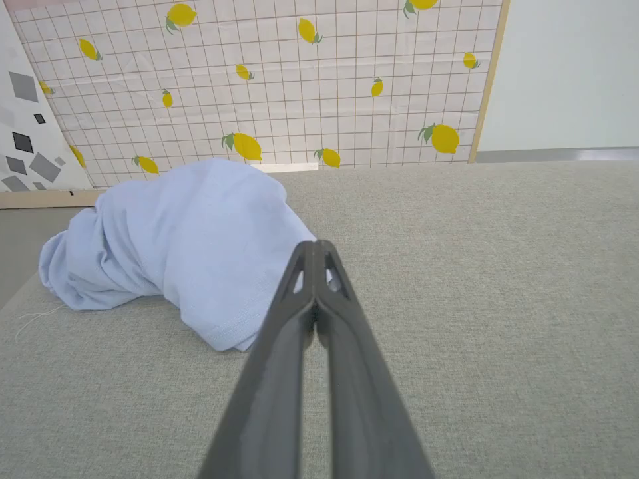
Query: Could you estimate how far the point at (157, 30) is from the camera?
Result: around 78.6 cm
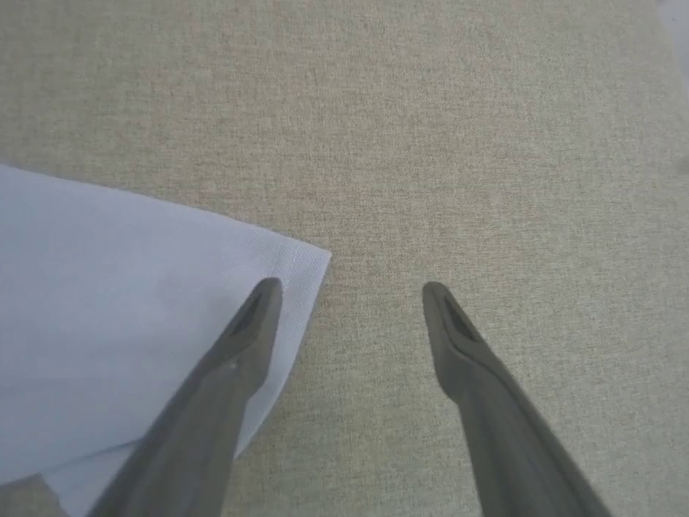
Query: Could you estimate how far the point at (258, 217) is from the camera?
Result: around 14.6 cm
